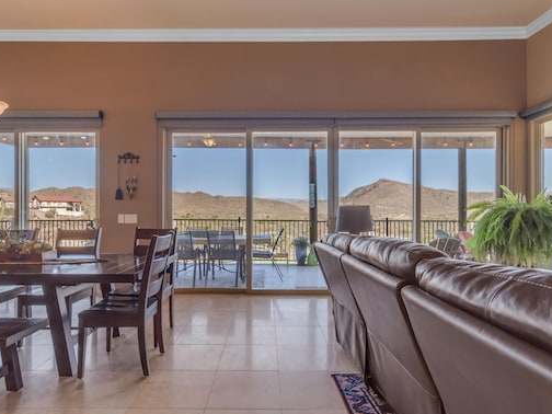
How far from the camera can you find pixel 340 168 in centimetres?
479

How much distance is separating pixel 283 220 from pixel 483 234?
2.46 metres

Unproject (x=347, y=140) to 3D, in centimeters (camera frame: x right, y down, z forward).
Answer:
(101, -94, 481)

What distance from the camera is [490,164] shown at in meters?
4.84

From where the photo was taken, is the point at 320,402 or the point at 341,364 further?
the point at 341,364

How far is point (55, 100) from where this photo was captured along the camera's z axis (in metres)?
4.54

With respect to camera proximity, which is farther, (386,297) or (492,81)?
(492,81)

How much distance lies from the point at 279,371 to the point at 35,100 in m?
4.74

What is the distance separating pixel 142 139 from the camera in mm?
4613

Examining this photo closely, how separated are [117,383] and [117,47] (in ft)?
14.0

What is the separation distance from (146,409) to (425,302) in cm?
171

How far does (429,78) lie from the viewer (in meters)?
4.66

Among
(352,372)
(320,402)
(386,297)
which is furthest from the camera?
(352,372)

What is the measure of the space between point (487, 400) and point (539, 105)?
4707 millimetres

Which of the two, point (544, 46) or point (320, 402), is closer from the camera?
point (320, 402)

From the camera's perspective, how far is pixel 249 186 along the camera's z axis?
4761 mm

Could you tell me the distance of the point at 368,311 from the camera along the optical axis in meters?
1.87

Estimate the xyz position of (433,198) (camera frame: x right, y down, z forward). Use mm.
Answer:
(2192, -116, 4807)

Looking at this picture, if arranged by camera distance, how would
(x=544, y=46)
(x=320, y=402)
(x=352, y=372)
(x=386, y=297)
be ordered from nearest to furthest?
1. (x=386, y=297)
2. (x=320, y=402)
3. (x=352, y=372)
4. (x=544, y=46)

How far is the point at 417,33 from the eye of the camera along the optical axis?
461 centimetres

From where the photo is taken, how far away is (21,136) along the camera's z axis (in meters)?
4.62

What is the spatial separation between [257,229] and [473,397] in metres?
3.94

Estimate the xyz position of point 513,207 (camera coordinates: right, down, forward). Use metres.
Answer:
(2.26, 0.00, 3.30)
